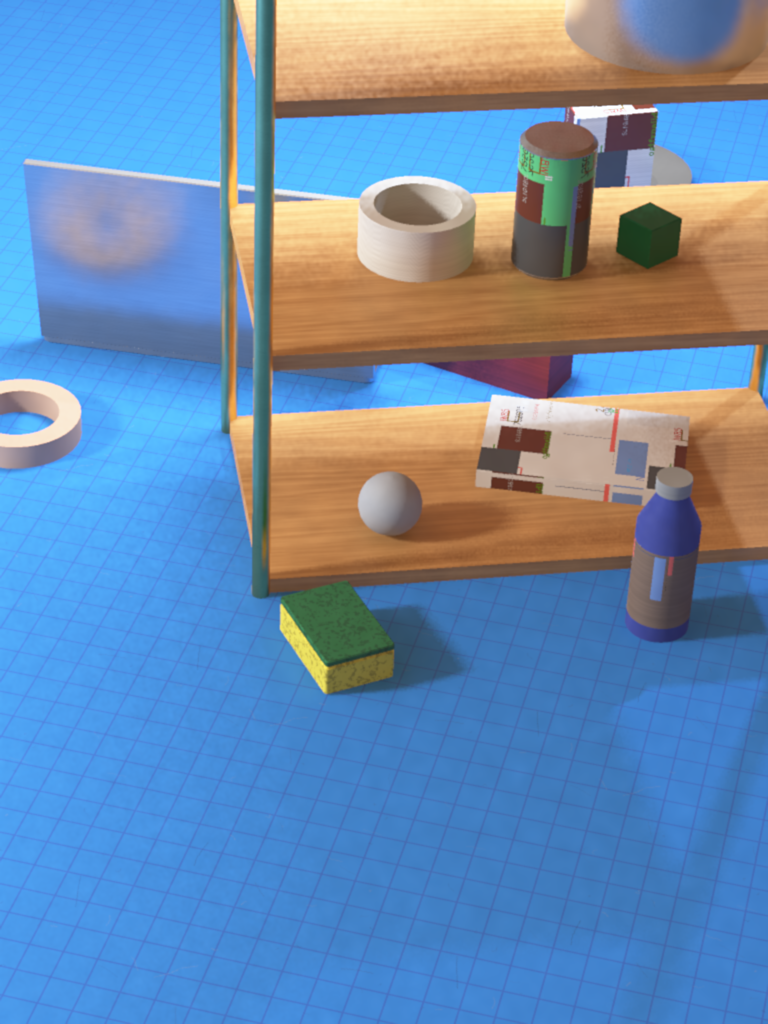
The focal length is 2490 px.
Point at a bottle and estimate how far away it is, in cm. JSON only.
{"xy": [664, 560], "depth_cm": 207.3}
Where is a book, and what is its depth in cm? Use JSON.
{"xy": [578, 449], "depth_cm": 230.0}
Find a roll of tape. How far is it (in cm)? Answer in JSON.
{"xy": [416, 229], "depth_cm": 210.2}
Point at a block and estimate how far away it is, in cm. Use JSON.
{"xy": [648, 235], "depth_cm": 214.0}
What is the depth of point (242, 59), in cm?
302.7
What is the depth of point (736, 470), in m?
2.31
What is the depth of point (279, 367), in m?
2.03
